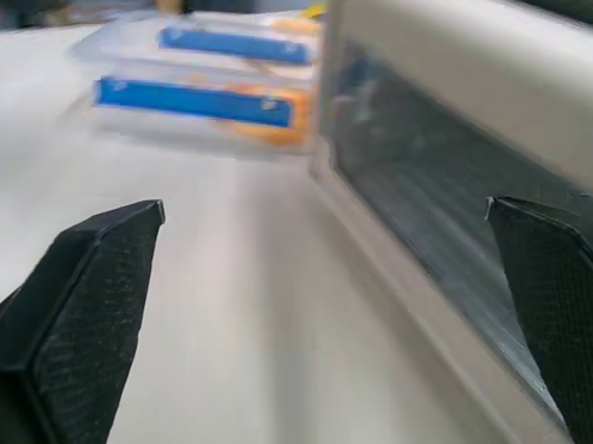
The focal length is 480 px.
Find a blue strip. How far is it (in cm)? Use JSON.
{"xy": [201, 102], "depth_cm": 35.6}
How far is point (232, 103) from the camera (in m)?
0.356
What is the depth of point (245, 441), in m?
0.189
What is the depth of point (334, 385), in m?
0.212
